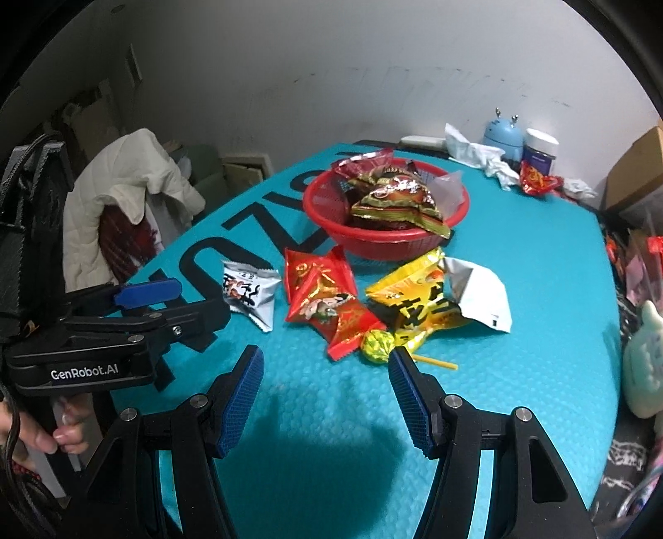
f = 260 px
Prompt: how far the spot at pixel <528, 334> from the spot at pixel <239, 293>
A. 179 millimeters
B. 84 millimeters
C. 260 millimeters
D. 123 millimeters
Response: C

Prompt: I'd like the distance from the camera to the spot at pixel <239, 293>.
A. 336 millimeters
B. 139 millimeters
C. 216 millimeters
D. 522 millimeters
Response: C

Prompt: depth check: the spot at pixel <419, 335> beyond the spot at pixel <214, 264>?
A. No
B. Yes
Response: A

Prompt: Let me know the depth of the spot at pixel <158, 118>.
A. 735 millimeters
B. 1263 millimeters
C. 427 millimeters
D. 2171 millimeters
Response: B

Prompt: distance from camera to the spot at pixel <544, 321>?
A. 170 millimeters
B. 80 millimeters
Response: A

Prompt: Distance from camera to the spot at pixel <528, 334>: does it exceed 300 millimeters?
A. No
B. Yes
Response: A

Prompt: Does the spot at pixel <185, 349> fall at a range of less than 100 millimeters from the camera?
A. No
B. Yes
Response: A

